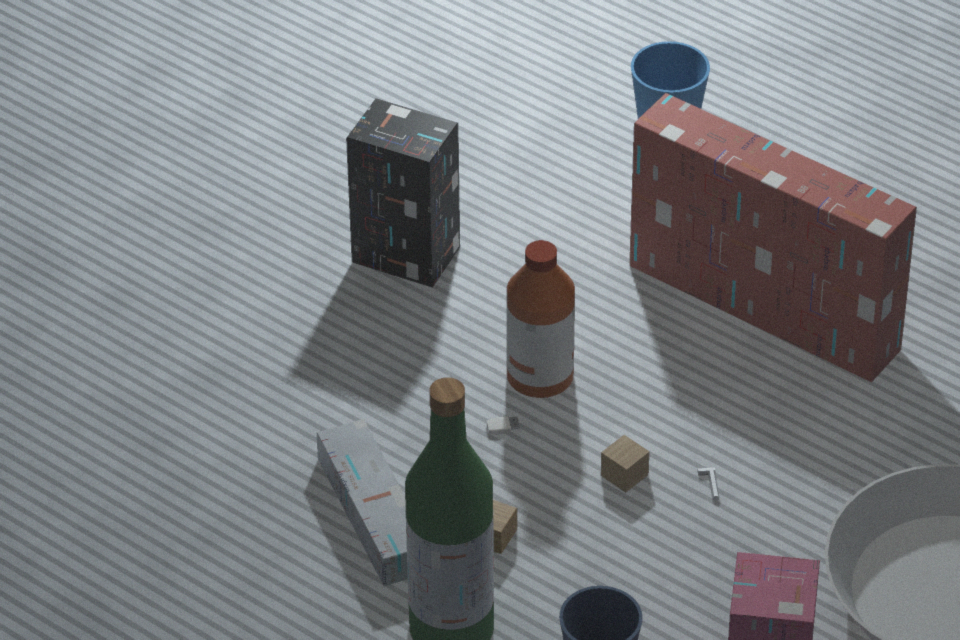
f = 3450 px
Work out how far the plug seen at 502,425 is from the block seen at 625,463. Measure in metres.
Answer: 0.14 metres
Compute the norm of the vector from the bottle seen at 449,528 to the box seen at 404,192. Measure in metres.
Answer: 0.50 metres
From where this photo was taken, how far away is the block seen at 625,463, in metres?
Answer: 3.19 metres
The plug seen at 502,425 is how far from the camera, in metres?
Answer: 3.27 metres
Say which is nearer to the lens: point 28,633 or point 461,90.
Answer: Point 28,633
